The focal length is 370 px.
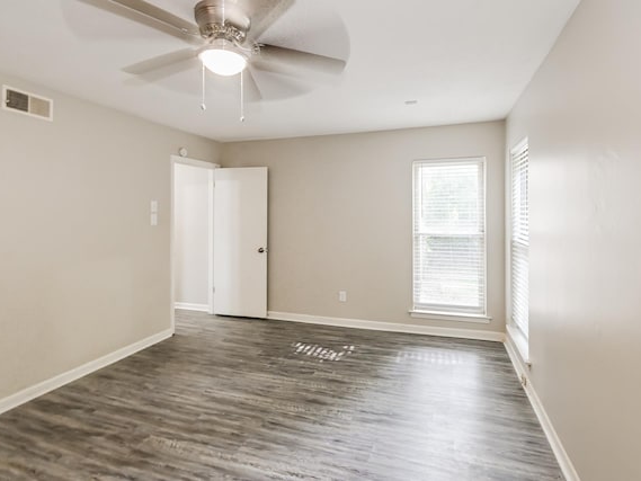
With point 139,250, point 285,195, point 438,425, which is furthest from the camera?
point 285,195

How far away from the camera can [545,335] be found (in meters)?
2.37

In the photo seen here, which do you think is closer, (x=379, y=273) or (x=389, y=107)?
(x=389, y=107)

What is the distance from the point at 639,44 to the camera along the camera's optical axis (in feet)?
4.06

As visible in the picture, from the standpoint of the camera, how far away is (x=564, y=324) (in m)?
2.01

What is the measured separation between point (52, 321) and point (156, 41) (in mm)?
2398

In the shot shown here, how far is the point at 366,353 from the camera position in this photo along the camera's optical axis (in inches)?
151

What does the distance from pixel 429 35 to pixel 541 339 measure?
2113mm

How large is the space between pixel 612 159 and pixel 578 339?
91cm

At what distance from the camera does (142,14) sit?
1.66 metres

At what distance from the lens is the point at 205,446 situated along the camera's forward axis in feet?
7.52

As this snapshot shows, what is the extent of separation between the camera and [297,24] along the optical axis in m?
2.00

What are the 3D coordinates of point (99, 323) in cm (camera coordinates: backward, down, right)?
(-356, 79, -209)

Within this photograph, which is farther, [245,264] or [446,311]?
[245,264]

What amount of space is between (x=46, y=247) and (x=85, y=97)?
4.43 feet

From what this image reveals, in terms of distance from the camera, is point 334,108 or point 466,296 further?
point 466,296

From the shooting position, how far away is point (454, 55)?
7.98 ft

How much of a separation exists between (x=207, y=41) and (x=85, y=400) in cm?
278

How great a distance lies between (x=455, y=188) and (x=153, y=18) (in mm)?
3542

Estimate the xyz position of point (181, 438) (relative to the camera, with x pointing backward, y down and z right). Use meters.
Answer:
(-2.38, 1.26, -0.88)

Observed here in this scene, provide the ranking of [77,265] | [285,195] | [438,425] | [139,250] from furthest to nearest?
1. [285,195]
2. [139,250]
3. [77,265]
4. [438,425]

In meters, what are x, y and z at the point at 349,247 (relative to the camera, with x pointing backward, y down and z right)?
(-4.74, 0.09, 0.38)

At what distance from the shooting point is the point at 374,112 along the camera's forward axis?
372 centimetres
